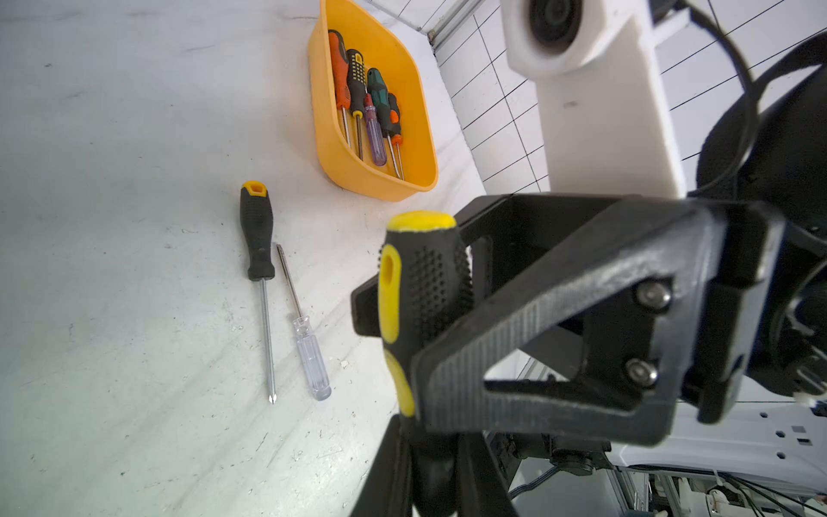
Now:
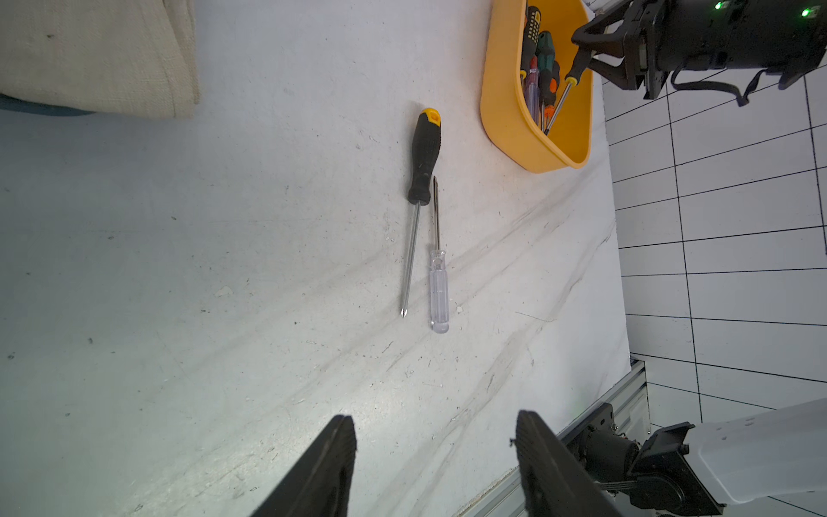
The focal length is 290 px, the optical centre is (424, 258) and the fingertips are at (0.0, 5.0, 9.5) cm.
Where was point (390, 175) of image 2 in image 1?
[221, 260]
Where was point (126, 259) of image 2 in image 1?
out of view
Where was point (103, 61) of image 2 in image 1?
out of view
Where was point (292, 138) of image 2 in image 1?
[66, 268]
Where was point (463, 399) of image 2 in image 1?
[371, 449]
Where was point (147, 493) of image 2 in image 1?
out of view
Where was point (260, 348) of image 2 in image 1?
out of view
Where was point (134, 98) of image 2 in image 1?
out of view
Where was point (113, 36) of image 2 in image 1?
out of view
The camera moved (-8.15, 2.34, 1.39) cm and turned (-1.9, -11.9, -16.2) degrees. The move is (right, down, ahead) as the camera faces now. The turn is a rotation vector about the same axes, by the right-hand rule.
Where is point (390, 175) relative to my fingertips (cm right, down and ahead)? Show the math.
Match in image 1: (221, 260)
Lens distortion: small
With the camera's turn undone = (221, 260) rotated by (1.9, 11.9, 16.2) degrees = (307, 208)
Shift in x = 307 - 390 = -83 px
Pixels from centre = 307 - 424 = -117 px
Depth = (focal length × move right - pixels from centre × move ahead) / shift = (290 × (-8.15) - (-117) × 1.39) / (-83) = (-2363.5 - (-162.63)) / (-83) = -2200.87 / (-83) = 26.5 cm
Right of the camera ≈ -3.1 cm
Down from the camera ≈ -7.1 cm
From the fingertips = (right, down, depth) - fingertips = (-3.1, -7.1, 26.5) - (0.0, 5.0, 9.5) = (-3.1, -12.1, 17.0) cm
Is that point where the fingertips would close? no
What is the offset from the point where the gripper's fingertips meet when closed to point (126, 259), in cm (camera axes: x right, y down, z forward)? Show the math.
Match in image 1: out of view, so can't triangulate
Depth ≈ 15.5 cm
Right of the camera = (x - centre x) × depth / focal length = (126 - 424) × 15.5 / 290 = -15.9 cm
Down from the camera = (y - centre y) × depth / focal length = (259 - 258) × 15.5 / 290 = 0.1 cm
From the fingertips = (right, down, depth) - fingertips = (-15.9, 0.1, 15.5) - (0.0, 5.0, 9.5) = (-15.9, -4.9, 6.0) cm
Is that point where the fingertips would close? no
